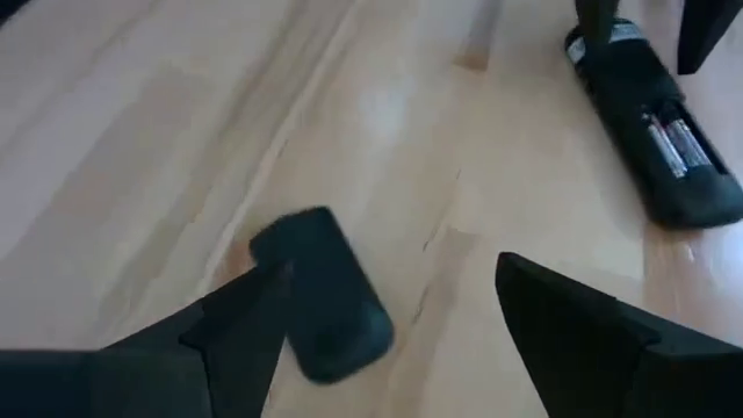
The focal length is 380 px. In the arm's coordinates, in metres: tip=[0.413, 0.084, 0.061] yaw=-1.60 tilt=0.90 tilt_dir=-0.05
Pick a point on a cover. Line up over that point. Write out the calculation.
Cover: pixel (319, 294)
Where the gripper would land: (389, 328)
Gap right in the image ≈ -0.029 m
Gap up in the image ≈ 0.012 m
Image right, in the arm's axes = (cos(yaw), sin(yaw)) = (cos(-1.60), sin(-1.60)) = (-0.029, -1.000)
Image up, in the arm's axes = (-sin(yaw), cos(yaw)) = (1.000, -0.029)
Move = gap right · image right + gap up · image up = -0.029 · (-0.029, -1.000) + 0.012 · (1.000, -0.029) = (0.013, 0.029) m
New position = tip + move = (0.413, 0.084) + (0.013, 0.029) = (0.426, 0.113) m
Distance to move = √(0.013² + 0.029²) = 0.032 m
Lined up before moving (within 0.02 m)? 0.032 ≥ 0.02, so no
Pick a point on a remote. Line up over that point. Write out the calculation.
Remote: pixel (656, 132)
Where the gripper would land: (389, 328)
Gap right in the image ≈ 0.142 m
Gap up in the image ≈ 0.095 m
Image right, in the arm's axes = (cos(yaw), sin(yaw)) = (cos(-1.60), sin(-1.60)) = (-0.029, -1.000)
Image up, in the arm's axes = (-sin(yaw), cos(yaw)) = (1.000, -0.029)
Move = gap right · image right + gap up · image up = 0.142 · (-0.029, -1.000) + 0.095 · (1.000, -0.029) = (0.091, -0.145) m
New position = tip + move = (0.413, 0.084) + (0.091, -0.145) = (0.504, -0.061) m
Distance to move = √(0.091² + (-0.145)²) = 0.171 m
Lined up before moving (within 0.02 m)? 0.171 ≥ 0.02, so no
